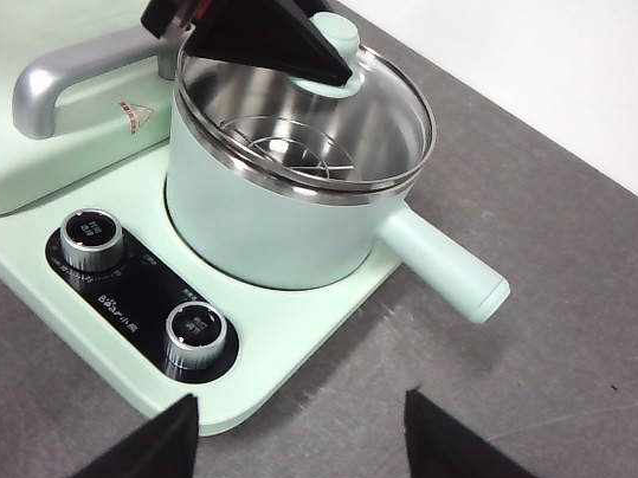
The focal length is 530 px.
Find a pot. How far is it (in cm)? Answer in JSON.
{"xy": [292, 172], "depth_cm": 26.8}
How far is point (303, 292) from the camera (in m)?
0.344
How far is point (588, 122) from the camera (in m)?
0.619
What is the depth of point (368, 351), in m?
0.399
